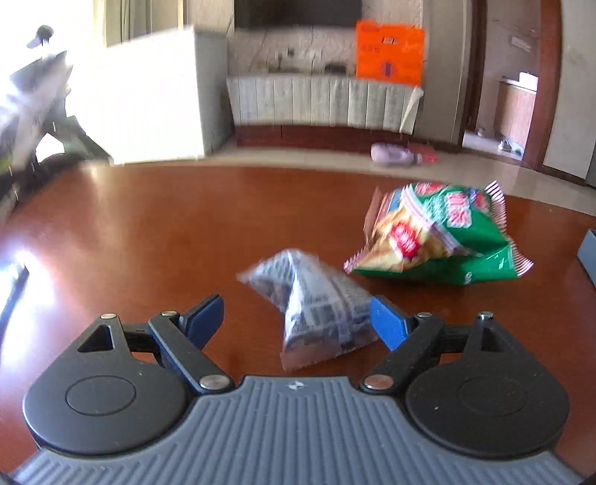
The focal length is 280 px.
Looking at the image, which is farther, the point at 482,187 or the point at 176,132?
the point at 176,132

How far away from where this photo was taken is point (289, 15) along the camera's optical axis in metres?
1.555

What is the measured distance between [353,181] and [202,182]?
0.675 feet

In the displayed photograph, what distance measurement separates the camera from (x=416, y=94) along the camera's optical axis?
1.424 metres

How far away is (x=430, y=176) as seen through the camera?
1.534m

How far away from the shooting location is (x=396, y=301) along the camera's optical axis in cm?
19.7

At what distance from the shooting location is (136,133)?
167.7cm

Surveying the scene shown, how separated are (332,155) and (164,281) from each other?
1678mm

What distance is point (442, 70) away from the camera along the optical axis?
1.608 meters

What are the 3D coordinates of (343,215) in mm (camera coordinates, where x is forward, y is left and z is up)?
(292, -49, 19)

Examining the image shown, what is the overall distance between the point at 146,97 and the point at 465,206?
196.5 centimetres

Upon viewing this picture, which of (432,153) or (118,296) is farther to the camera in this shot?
(432,153)

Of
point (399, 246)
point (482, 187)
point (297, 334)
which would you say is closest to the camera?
point (297, 334)

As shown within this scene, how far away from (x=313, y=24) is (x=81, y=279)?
2099 mm

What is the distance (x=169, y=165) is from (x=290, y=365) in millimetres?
395

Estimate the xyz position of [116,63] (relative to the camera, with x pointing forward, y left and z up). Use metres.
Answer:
(1.338, 1.258, 1.174)

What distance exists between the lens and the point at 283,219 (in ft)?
0.934

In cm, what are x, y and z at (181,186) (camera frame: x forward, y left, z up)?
(35.3, 15.8, 6.4)

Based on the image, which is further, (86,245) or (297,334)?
(86,245)

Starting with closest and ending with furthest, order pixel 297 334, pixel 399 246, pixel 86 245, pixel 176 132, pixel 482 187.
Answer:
pixel 297 334 < pixel 399 246 < pixel 86 245 < pixel 482 187 < pixel 176 132

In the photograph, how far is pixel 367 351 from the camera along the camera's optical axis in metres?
0.157

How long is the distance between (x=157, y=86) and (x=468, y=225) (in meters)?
1.903

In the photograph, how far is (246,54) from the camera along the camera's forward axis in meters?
1.845
